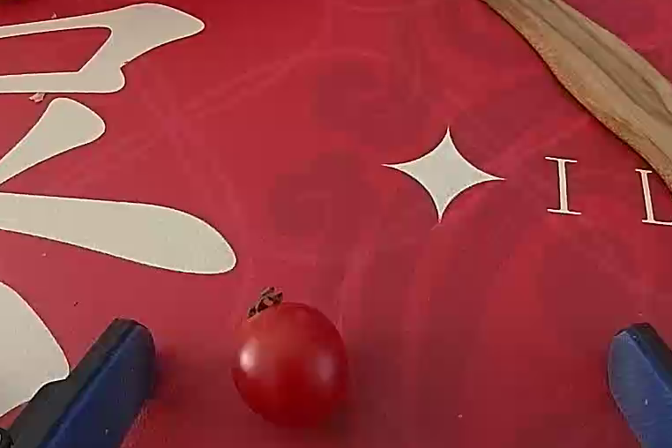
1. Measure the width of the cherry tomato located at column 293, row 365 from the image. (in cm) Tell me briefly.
About 2.0cm across.
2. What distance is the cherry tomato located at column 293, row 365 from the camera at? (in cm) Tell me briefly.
Around 9.2cm.
